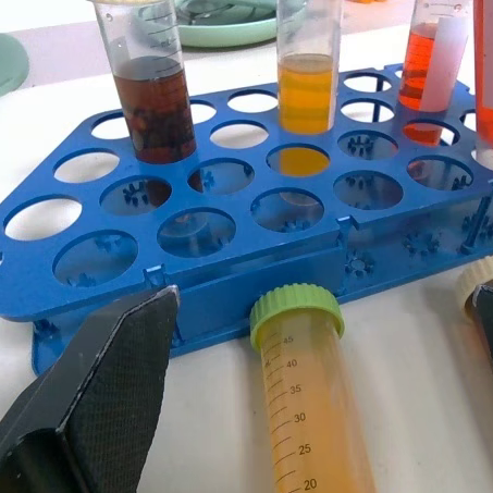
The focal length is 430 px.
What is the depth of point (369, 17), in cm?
48.5
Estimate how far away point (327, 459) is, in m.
0.117
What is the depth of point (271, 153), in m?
0.201
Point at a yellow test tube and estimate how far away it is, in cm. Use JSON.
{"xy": [315, 436], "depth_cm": 12.1}
